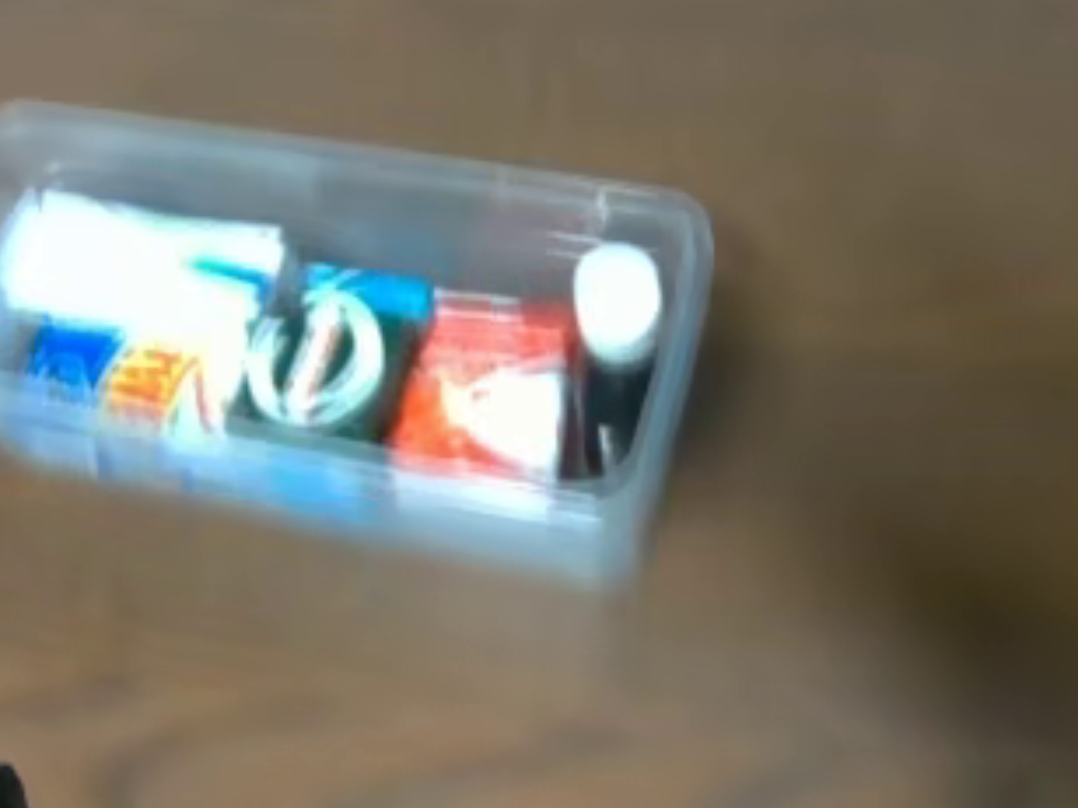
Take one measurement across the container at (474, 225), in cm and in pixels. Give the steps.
True size ≈ 15.5 cm
Opposite edges: (245, 507), (309, 142)
Apparent size = √((309 - 245)² + (507 - 142)²) = 371 px
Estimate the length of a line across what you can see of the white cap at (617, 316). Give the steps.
True size ≈ 4.3 cm
Opposite edges: (617, 243), (617, 365)
Apparent size = 365 - 243 = 122 px
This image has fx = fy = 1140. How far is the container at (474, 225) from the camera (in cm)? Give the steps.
Depth = focal length · true size / apparent size = 1140 · 15.5 / 371 = 47.6 cm
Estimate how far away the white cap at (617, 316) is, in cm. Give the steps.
Depth = focal length · true size / apparent size = 1140 · 4.3 / 122 = 40.2 cm
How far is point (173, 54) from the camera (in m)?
0.627
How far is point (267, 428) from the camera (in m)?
0.459
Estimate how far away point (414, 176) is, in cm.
45.1
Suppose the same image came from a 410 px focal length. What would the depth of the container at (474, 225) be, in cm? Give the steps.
Depth = focal length · true size / apparent size = 410 · 15.5 / 371 = 17.1 cm
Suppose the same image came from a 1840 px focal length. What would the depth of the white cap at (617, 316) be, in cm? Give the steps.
Depth = focal length · true size / apparent size = 1840 · 4.3 / 122 = 64.9 cm
